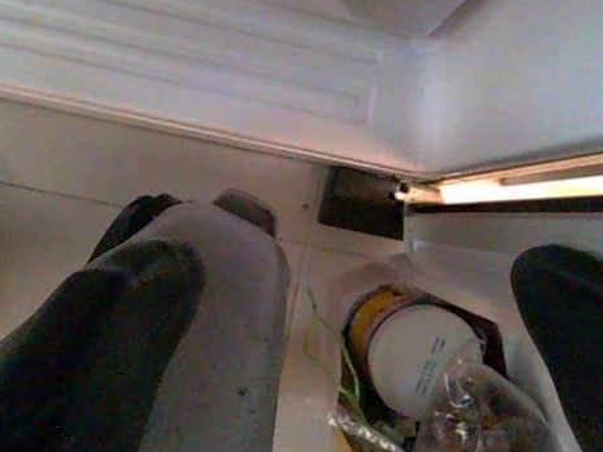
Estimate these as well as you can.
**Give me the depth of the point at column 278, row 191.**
It's about 54.8 centimetres away.

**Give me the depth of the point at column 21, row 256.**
It's about 58.0 centimetres away.

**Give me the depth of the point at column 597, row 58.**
It's about 22.3 centimetres away.

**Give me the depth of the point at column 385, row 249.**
It's about 59.5 centimetres away.

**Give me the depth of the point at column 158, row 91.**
It's about 43.1 centimetres away.

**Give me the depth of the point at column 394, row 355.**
It's about 37.6 centimetres away.

